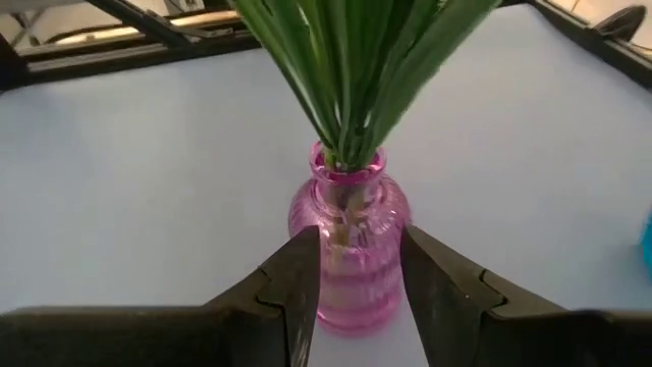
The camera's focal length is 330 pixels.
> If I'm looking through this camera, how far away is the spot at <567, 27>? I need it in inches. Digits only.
16.5
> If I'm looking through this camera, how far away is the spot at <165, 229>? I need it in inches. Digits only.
10.6
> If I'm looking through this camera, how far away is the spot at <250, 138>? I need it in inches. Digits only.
13.1
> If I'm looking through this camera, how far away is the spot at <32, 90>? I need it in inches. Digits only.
16.5
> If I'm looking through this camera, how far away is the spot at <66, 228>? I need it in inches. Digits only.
10.8
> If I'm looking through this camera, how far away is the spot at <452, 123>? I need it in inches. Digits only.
13.0
